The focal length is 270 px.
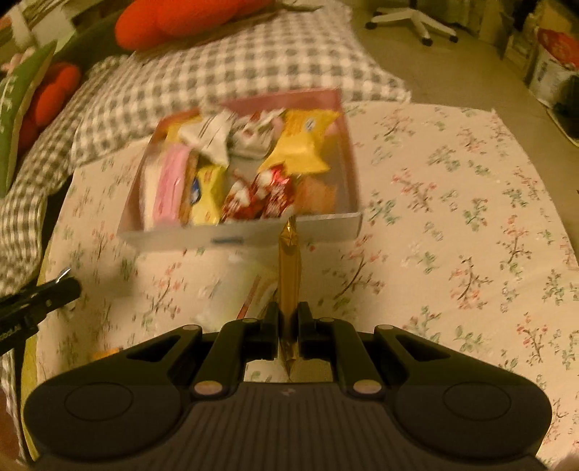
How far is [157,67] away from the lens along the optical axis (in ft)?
1.187

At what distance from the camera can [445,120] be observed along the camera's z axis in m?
0.320

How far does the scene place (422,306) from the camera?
0.220 meters

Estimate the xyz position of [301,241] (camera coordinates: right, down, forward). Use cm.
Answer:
(1.3, -0.5, 25.9)

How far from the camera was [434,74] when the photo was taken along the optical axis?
92.3 centimetres

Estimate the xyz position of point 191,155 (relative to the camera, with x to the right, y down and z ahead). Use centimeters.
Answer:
(-9.9, -9.4, 25.6)

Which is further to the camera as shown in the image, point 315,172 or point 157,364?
point 315,172

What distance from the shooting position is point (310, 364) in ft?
0.698

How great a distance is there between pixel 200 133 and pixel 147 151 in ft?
0.244

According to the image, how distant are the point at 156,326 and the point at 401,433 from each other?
0.267m

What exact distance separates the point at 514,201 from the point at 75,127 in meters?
0.778

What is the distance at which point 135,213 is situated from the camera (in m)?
0.282

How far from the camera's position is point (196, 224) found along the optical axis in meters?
0.261

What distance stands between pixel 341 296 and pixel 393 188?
135 millimetres

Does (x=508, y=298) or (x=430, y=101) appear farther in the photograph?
(x=430, y=101)

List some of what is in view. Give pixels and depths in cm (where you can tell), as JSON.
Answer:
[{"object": "loose packet", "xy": [259, 294], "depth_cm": 23.8}, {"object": "thin gold-wrapped stick", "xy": [288, 275]}]

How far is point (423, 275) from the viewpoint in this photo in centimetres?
23.3

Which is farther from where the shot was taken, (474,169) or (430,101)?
(430,101)
